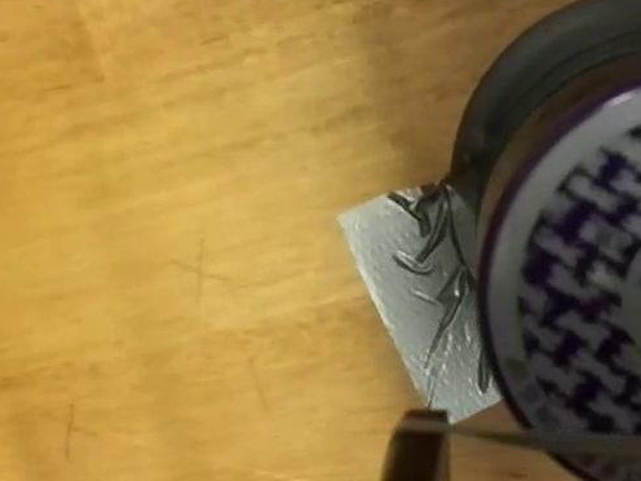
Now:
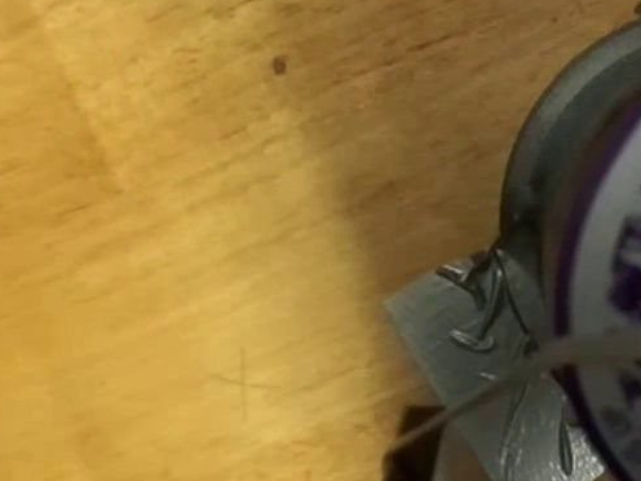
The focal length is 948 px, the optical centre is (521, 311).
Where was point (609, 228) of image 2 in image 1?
[527, 217]
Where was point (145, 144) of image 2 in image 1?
[129, 37]
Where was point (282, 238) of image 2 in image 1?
[250, 144]
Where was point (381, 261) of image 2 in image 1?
[339, 179]
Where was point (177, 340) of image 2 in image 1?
[142, 224]
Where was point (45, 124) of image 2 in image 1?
[35, 4]
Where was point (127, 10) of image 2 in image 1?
out of view
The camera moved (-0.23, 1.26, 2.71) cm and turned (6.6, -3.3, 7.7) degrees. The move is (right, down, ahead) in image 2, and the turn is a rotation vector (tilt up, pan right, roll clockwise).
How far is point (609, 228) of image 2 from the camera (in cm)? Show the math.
In image 1: (527, 217)
Lens distortion: small
Corrected for the turn = (527, 217) rotated by (-6.6, 3.3, -7.7) degrees = (576, 323)
Parallax in y = 323 - 228 = 95 px
Pixels from centre = 323 - 311 = 12 px
Depth = (focal length · move down - pixels from centre · move ahead) / parallax = (948 · 1.26 - 12 · 2.71) / 95 = (1194.48 - 32.52) / 95 = 1161.96 / 95 = 12.2 cm
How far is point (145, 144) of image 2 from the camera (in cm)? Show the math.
In image 1: (129, 37)
Lens distortion: small
Corrected for the turn = (129, 37) rotated by (-6.6, 3.3, -7.7) degrees = (175, 205)
Parallax in y = 205 - 144 = 61 px
Pixels from centre = 205 - 311 = -106 px
Depth = (focal length · move down - pixels from centre · move ahead) / parallax = (948 · 1.26 - (-106) · 2.71) / 61 = (1194.48 - (-287.26)) / 61 = 1481.74 / 61 = 24.3 cm
